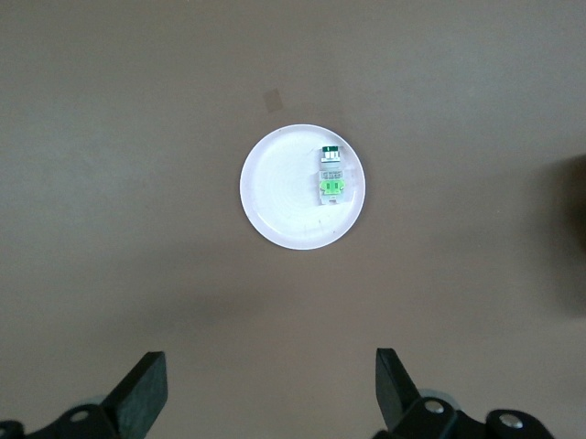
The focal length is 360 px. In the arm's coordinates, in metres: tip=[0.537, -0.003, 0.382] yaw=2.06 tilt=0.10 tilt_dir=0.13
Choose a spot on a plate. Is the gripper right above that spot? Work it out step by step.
Plate: at (279, 177)
Where the gripper would land: (298, 218)
Error right in the picture ≈ -0.027 m
Error up in the picture ≈ 0.063 m
Picture right, in the arm's axes = (cos(yaw), sin(yaw)) = (cos(2.06), sin(2.06)) = (-0.470, 0.883)
Picture up, in the arm's axes = (-sin(yaw), cos(yaw)) = (-0.883, -0.470)
Move = error right × picture right + error up × picture up = -0.027 × (-0.470, 0.883) + 0.063 × (-0.883, -0.470) = (-0.043, -0.053) m
Target = tip + move = (0.537, -0.003) + (-0.043, -0.053) = (0.494, -0.056) m
Length of the move = √((-0.043)² + (-0.053)²) = 0.068 m
Lined up (within 0.02 m)? 0.068 ≥ 0.02, so no
